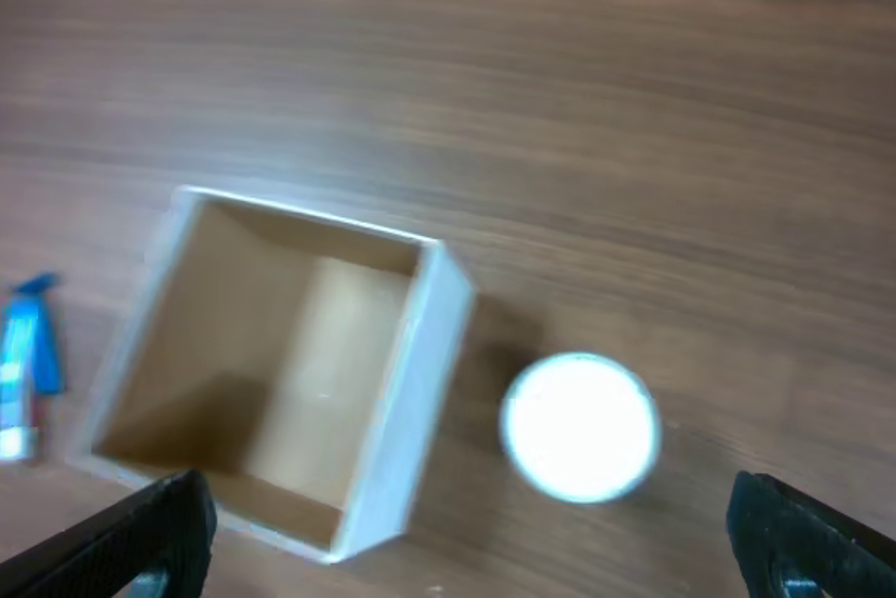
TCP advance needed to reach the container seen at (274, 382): 0.281 m
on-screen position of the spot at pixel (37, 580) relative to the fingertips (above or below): Below
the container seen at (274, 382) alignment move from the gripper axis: Left 0.166 m / down 0.164 m
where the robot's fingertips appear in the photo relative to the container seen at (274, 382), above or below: Below
